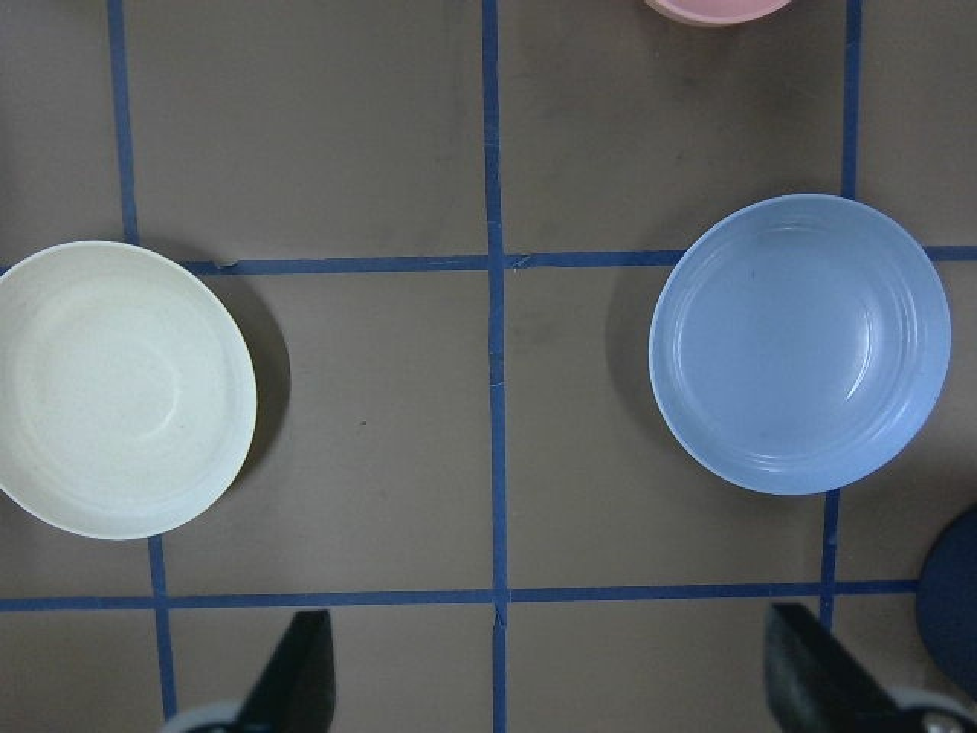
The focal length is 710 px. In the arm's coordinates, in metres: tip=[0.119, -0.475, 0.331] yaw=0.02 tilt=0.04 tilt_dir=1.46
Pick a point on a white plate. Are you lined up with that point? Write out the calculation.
White plate: at (130, 400)
Where the gripper would land: (508, 414)
Gap right in the image: about -0.262 m
Gap up in the image: about 0.015 m
Image right, in the arm's axes = (cos(yaw), sin(yaw)) = (cos(0.02), sin(0.02)) = (1.000, 0.020)
Image up, in the arm's axes = (-sin(yaw), cos(yaw)) = (-0.020, 1.000)
Move = gap right * image right + gap up * image up = -0.262 * (1.000, 0.020) + 0.015 * (-0.020, 1.000) = (-0.262, 0.010) m
New position = tip + move = (0.119, -0.475) + (-0.262, 0.010) = (-0.143, -0.465) m
Distance to move = sqrt((-0.262)^2 + 0.010^2) = 0.262 m
Lined up (within 0.02 m)? 0.262 >= 0.02, so no
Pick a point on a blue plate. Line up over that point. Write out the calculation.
Blue plate: at (799, 344)
Where the gripper would land: (508, 414)
Gap right in the image: about 0.201 m
Gap up in the image: about 0.046 m
Image right, in the arm's axes = (cos(yaw), sin(yaw)) = (cos(0.02), sin(0.02)) = (1.000, 0.020)
Image up, in the arm's axes = (-sin(yaw), cos(yaw)) = (-0.020, 1.000)
Move = gap right * image right + gap up * image up = 0.201 * (1.000, 0.020) + 0.046 * (-0.020, 1.000) = (0.200, 0.050) m
New position = tip + move = (0.119, -0.475) + (0.200, 0.050) = (0.319, -0.425) m
Distance to move = sqrt(0.200^2 + 0.050^2) = 0.206 m
Lined up before the move (within 0.02 m)? 0.206 >= 0.02, so no
